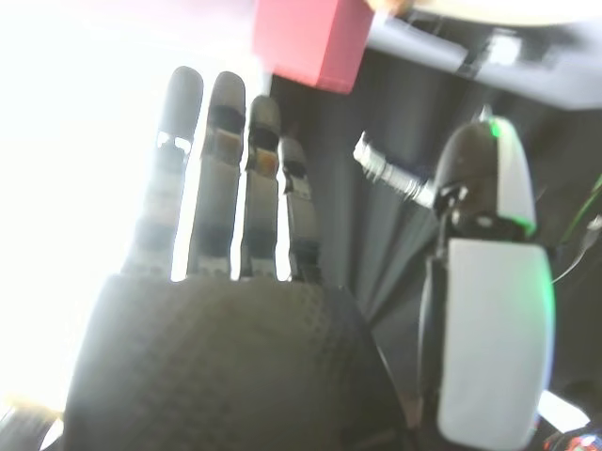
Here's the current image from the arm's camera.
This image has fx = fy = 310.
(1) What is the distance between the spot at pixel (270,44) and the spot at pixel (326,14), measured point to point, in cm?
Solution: 7.9 cm
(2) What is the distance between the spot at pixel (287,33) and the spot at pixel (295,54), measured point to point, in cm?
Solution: 3.1 cm
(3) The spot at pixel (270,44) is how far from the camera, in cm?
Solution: 39.3 cm
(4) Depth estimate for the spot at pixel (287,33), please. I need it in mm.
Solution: 383 mm
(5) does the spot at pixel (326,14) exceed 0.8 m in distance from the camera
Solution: no
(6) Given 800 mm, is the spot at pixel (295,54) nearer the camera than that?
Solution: yes
